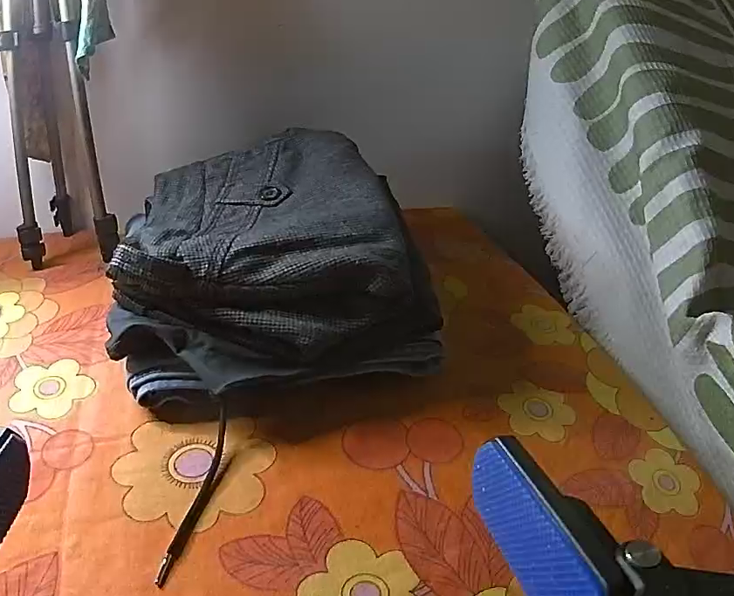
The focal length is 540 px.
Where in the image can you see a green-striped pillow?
(724, 256)

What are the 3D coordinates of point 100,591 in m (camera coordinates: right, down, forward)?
(-0.129, 0.156, 0.225)

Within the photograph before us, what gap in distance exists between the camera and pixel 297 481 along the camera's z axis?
0.313 metres

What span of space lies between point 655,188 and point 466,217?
0.276m

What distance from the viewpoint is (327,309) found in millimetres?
352

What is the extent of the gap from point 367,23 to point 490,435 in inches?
17.28

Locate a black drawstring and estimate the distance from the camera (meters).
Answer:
(196, 501), 0.286 meters

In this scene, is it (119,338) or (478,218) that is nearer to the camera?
(119,338)

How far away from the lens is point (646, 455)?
35.5cm

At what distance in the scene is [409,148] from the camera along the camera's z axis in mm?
636

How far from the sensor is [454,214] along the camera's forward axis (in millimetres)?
694

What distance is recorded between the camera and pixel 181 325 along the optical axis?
1.117 ft

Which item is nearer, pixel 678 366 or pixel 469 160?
pixel 678 366

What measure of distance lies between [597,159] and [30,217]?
0.588 meters

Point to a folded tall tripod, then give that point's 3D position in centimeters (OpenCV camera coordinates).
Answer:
(41, 85), at (-30.9, -21.2, 42.7)

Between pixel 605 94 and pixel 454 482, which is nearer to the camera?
pixel 454 482

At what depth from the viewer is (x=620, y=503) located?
12.48 inches

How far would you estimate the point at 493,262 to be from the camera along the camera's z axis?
591mm

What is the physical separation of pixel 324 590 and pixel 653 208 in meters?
0.442

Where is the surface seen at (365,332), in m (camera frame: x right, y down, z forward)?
(-0.001, 0.023, 0.361)
